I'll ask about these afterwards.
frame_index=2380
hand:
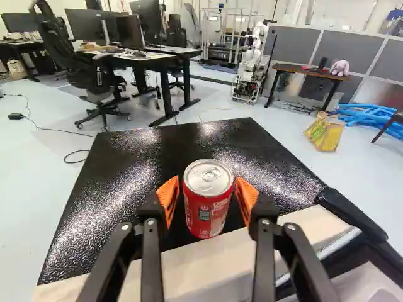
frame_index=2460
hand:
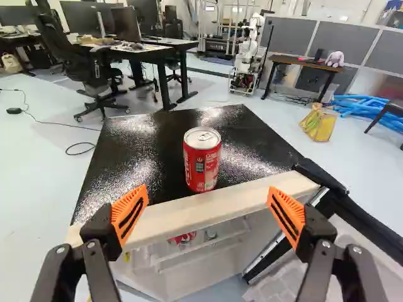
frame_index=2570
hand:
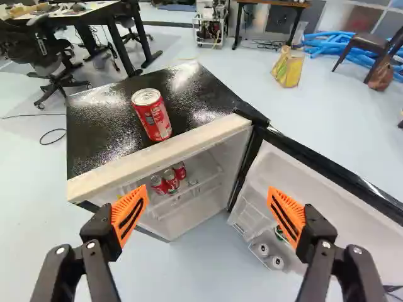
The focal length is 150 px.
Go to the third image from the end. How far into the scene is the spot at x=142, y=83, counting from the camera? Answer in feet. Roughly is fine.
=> 10 ft.
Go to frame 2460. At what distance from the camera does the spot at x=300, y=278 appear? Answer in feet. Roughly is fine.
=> 1 ft.
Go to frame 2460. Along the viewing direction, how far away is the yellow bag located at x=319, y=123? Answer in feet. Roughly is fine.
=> 6 ft.
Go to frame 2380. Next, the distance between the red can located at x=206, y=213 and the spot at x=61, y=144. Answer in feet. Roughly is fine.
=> 7 ft.
